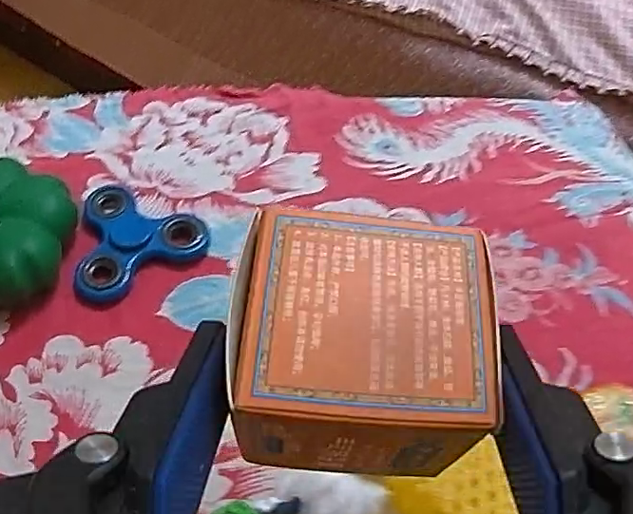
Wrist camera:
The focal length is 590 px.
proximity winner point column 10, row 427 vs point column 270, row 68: point column 10, row 427
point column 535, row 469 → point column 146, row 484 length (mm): 56
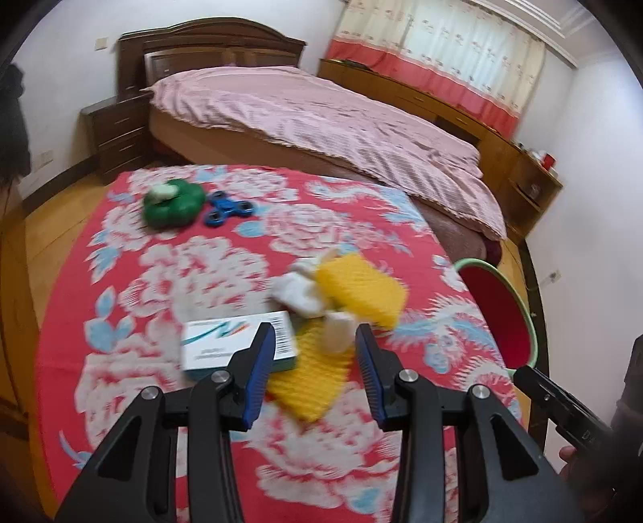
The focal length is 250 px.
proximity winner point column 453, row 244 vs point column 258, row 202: point column 258, row 202
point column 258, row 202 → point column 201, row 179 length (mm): 114
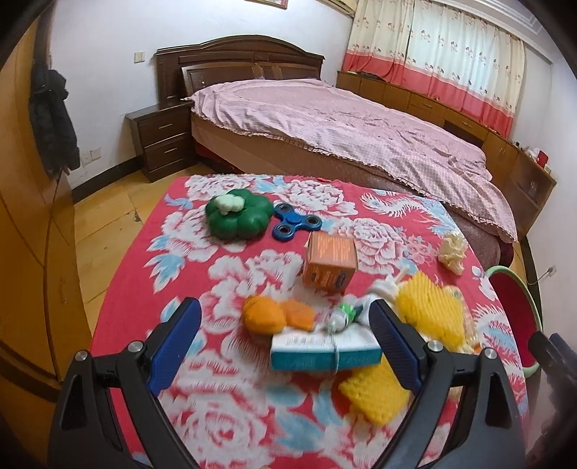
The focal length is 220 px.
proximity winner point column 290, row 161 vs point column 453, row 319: point column 453, row 319
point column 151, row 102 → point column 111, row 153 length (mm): 501
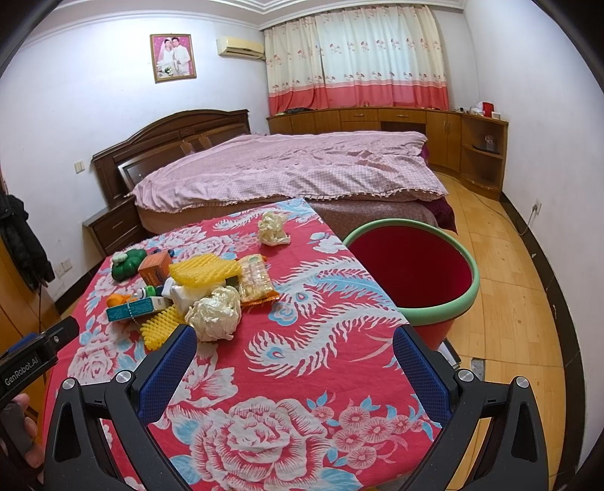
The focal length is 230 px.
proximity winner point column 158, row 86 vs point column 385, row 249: point column 385, row 249
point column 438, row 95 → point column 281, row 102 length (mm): 2282
